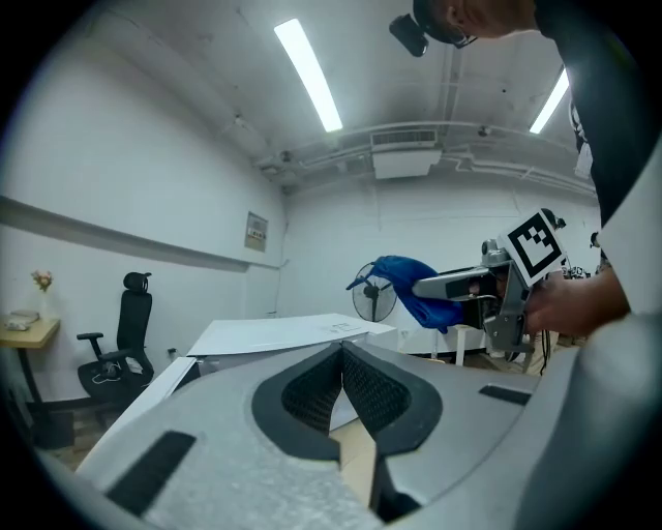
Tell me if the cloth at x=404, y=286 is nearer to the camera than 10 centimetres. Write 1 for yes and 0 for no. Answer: 0
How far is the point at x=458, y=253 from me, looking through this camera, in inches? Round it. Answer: 80 inches
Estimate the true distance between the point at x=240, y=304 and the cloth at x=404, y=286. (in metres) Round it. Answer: 2.45 metres
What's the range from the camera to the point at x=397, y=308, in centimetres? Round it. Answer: 219 centimetres
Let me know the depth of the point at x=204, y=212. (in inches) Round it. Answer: 59 inches
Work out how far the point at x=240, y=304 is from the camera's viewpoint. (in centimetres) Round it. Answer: 206 centimetres
